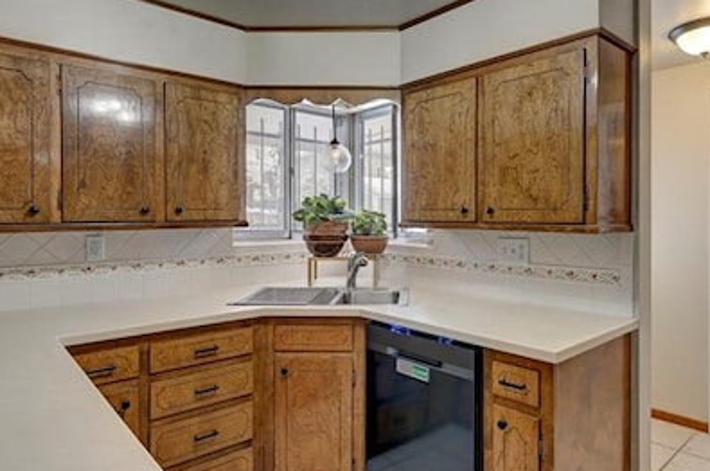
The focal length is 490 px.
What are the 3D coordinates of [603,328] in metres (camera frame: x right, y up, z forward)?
(0.96, -0.35, 1.79)

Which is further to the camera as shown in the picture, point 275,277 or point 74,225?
point 275,277

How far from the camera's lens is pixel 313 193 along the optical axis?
3.37 m

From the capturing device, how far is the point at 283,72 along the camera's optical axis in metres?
2.74

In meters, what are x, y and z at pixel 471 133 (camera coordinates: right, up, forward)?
(0.56, 0.48, 2.21)

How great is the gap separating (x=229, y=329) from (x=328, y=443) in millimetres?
701

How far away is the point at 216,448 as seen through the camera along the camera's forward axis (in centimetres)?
225

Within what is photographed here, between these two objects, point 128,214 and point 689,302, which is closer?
point 128,214

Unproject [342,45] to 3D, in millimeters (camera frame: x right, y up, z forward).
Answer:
(-58, 1065, 2701)

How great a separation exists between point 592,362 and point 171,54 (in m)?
2.38

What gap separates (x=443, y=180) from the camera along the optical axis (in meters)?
2.38

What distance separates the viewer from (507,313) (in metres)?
2.10

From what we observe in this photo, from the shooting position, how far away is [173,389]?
7.00 ft

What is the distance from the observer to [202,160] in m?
2.58

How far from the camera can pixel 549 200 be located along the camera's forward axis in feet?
6.24

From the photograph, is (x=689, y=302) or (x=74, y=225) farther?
(x=689, y=302)

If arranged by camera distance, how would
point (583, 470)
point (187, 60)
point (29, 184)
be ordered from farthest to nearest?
point (187, 60), point (29, 184), point (583, 470)

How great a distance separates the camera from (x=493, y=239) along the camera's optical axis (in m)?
2.54

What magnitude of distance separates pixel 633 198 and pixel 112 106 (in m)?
2.35

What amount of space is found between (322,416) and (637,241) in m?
1.60

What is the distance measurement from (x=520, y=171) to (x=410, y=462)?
131 centimetres

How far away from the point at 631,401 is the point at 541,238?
81 centimetres

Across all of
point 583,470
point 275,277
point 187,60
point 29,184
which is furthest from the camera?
point 275,277
